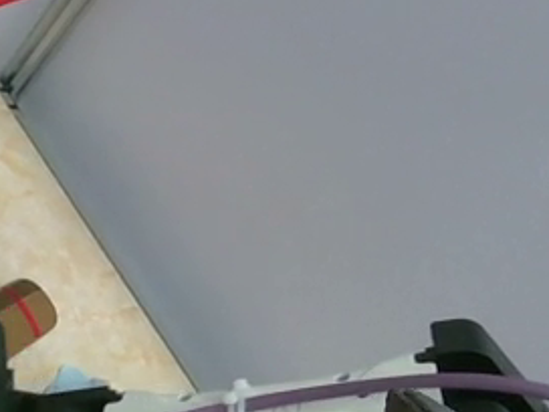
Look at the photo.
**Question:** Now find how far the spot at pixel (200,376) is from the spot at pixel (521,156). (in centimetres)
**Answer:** 44.3 cm

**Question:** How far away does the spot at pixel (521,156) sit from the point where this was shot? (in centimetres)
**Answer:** 78.1 cm

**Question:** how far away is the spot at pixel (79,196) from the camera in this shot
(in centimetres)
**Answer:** 100.0 cm

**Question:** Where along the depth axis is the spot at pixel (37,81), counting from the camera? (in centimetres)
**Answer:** 103.9 cm

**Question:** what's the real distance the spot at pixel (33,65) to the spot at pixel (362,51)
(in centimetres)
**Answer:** 44.2 cm

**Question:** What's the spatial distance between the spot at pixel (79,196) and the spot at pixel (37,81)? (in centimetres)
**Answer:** 17.0 cm

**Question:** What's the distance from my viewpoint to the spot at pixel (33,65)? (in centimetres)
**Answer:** 102.6 cm

